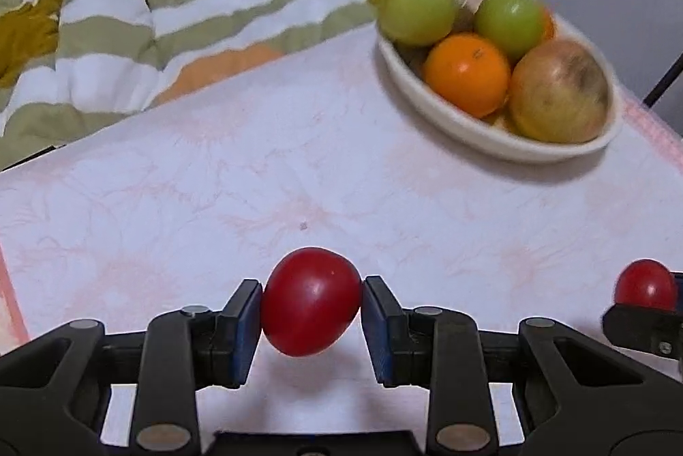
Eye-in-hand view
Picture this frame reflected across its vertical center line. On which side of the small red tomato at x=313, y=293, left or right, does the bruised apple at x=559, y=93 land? Left
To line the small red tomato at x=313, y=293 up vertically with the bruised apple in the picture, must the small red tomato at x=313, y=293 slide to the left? No
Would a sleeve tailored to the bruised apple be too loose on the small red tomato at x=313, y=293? Yes
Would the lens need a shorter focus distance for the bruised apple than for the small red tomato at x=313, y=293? No
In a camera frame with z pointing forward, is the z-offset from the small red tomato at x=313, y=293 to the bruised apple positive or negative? Positive
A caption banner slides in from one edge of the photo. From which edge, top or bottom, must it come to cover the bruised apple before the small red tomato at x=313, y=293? Top
